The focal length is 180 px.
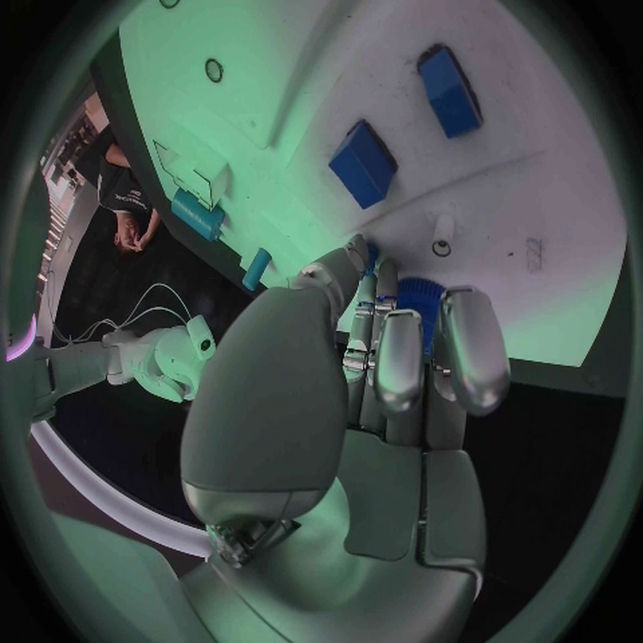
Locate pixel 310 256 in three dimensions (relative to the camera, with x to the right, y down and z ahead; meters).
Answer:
(-0.014, -0.054, 0.176)

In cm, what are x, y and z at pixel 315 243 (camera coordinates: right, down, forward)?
(-0.8, -5.7, 15.3)

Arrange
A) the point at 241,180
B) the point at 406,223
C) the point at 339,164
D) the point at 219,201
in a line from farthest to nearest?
1. the point at 219,201
2. the point at 241,180
3. the point at 406,223
4. the point at 339,164

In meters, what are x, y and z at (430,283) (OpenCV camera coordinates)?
(0.077, -0.023, 0.116)

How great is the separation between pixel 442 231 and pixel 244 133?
11.4 cm

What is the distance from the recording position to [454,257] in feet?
0.287

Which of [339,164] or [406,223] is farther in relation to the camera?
[406,223]

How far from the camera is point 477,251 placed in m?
0.074

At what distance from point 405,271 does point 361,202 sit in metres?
0.074

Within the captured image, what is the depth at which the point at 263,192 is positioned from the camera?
12.7 cm

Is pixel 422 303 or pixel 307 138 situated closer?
pixel 307 138

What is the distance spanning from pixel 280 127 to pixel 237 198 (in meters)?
0.096

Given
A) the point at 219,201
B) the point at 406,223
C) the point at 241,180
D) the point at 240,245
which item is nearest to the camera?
the point at 406,223

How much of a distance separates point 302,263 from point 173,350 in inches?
9.33

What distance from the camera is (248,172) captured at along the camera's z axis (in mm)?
112

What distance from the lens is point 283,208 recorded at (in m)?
0.133

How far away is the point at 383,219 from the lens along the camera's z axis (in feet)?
0.315

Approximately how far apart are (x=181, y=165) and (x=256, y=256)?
0.106 m

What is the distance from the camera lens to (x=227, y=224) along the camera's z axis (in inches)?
8.04

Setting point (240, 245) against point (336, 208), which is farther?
point (240, 245)

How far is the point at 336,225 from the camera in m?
0.111

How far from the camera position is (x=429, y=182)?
0.192 ft

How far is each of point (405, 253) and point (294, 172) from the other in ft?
0.265
